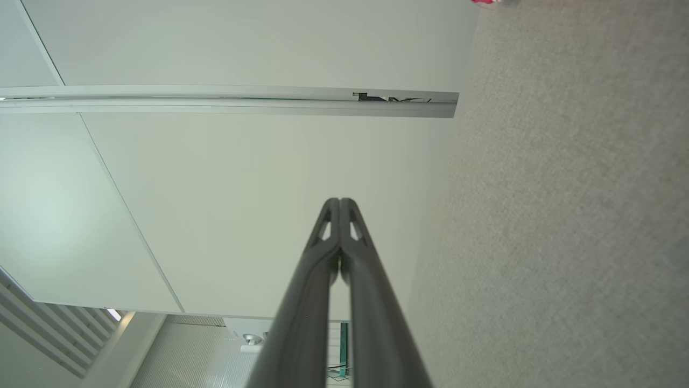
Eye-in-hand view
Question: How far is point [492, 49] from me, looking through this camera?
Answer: 26.5 centimeters

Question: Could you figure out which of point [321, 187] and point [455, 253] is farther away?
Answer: Point [321, 187]

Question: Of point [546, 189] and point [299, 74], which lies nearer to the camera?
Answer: Point [546, 189]

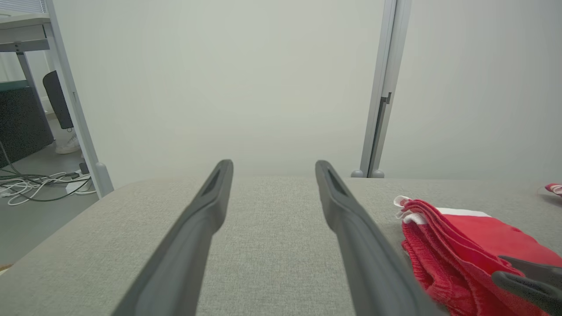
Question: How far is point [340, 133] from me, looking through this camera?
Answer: 71.0 centimeters

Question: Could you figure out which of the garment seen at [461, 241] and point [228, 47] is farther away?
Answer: Point [228, 47]

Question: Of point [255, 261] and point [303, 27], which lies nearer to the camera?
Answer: Point [255, 261]

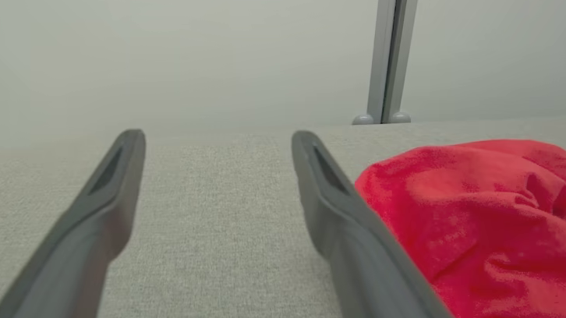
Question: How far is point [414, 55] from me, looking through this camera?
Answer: 73.0 centimeters

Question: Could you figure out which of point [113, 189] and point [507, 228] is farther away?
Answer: Point [507, 228]

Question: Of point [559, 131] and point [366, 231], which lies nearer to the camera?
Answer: Point [366, 231]

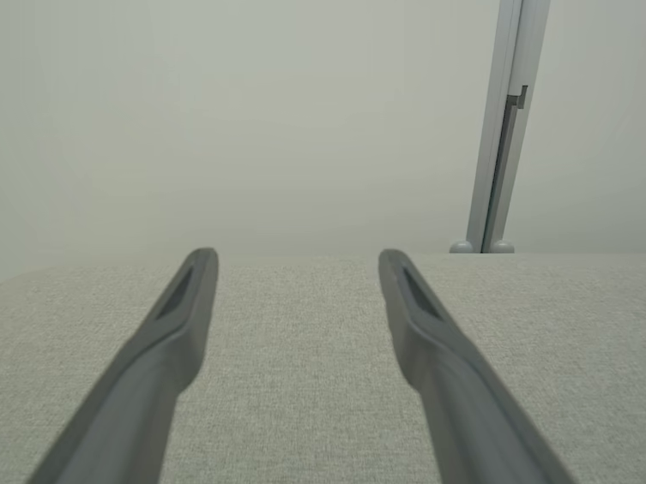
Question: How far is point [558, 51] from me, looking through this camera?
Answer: 61.6 centimeters

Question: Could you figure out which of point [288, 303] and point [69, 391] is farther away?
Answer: Point [288, 303]

